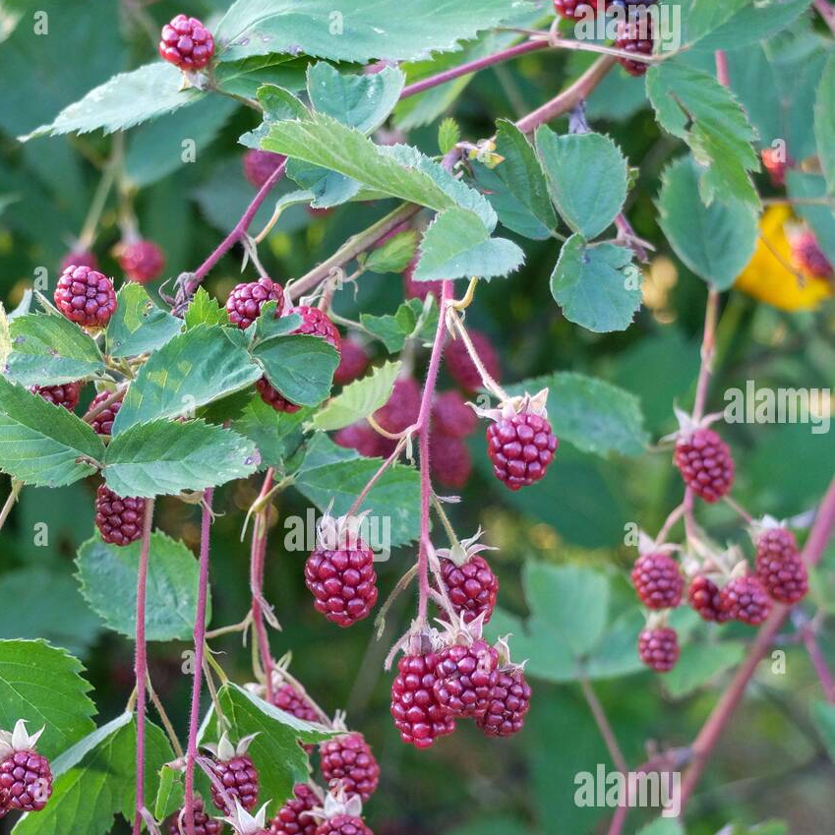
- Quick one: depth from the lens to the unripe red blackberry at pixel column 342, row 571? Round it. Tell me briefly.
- Looks like 0.37 m.
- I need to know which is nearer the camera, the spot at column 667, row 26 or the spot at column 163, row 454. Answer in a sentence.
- Pretty sure it's the spot at column 163, row 454.
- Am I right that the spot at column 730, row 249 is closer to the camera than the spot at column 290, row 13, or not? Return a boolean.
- false
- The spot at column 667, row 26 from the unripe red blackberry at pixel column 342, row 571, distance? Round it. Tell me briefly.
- About 0.14 m, straight-line.
